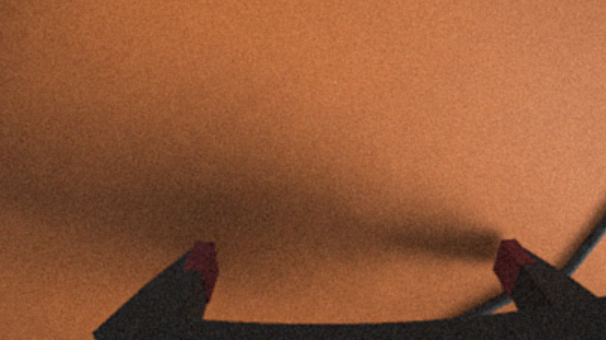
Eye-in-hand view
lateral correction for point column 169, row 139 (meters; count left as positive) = 0.064
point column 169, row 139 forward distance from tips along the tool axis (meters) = 0.005
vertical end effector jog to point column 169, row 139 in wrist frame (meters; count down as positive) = -0.043
